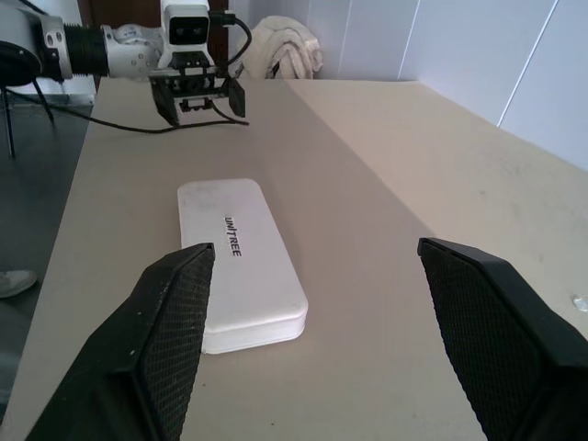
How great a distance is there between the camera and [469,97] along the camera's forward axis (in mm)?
775

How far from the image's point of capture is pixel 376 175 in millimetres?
509

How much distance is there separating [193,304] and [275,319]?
0.18 meters

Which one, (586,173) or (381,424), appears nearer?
(381,424)

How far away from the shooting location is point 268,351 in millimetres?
266

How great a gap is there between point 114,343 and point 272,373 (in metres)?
0.21

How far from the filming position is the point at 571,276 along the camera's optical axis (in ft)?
1.21

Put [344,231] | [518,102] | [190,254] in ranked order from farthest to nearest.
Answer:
[518,102], [344,231], [190,254]

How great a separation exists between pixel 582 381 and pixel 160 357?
0.223ft

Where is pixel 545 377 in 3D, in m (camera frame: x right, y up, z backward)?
(0.041, -0.025, -0.057)

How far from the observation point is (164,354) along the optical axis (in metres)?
0.07

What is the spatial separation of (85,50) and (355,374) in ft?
1.42

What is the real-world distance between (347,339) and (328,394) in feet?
0.16

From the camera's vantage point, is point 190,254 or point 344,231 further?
point 344,231

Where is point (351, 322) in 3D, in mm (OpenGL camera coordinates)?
(51, -84, -294)

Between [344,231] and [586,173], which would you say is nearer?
[344,231]

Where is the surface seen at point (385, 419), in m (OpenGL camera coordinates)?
(0.062, -0.129, -0.231)

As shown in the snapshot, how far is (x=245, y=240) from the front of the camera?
1.069 ft

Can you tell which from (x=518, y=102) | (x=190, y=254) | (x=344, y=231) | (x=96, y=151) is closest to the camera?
(x=190, y=254)

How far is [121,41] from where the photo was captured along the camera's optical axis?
41.6 centimetres

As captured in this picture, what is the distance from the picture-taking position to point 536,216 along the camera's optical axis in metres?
0.46

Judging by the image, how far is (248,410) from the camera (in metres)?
0.23

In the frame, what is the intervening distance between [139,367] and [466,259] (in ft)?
0.22
